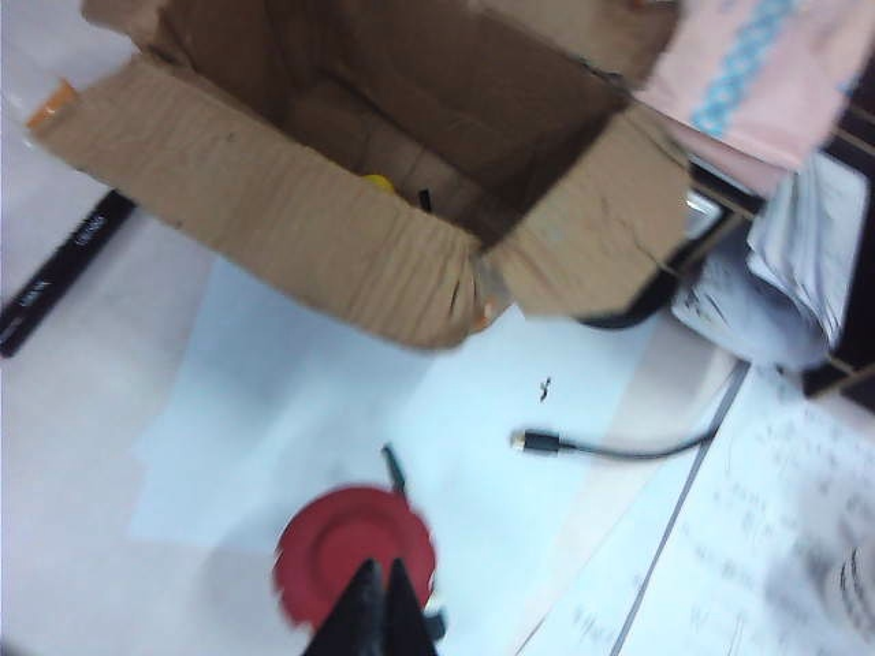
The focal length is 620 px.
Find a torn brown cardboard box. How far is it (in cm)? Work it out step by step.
Location: (250, 115)
Edge pixels: (89, 173), (687, 173)
Apparent size = 687 - 89 = 598 px
True size ≈ 25.0 cm
Distance from the camera = focal length × true size / apparent size = 620 × 25.0 / 598 = 25.9 cm
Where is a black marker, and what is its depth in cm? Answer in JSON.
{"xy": [56, 276], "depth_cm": 33.1}
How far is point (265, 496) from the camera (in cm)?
31.8
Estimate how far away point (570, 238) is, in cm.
25.7
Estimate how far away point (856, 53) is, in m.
0.35
